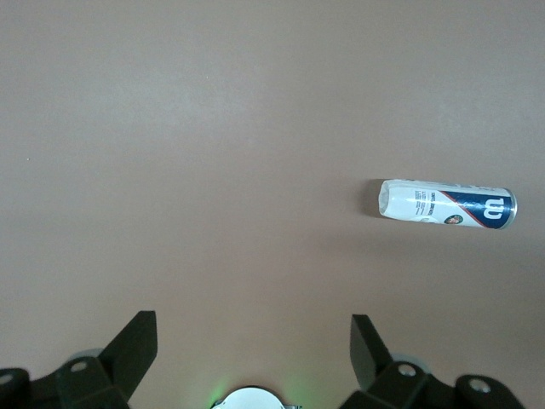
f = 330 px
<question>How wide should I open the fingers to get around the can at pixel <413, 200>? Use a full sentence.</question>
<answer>To grasp the can at pixel <413, 200>, the gripper must open about 6.9 cm.</answer>
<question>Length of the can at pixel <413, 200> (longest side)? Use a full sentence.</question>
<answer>In real life, the can at pixel <413, 200> is about 22.6 cm long.</answer>
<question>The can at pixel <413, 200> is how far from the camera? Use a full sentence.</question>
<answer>The can at pixel <413, 200> is at a depth of 55.3 cm.</answer>
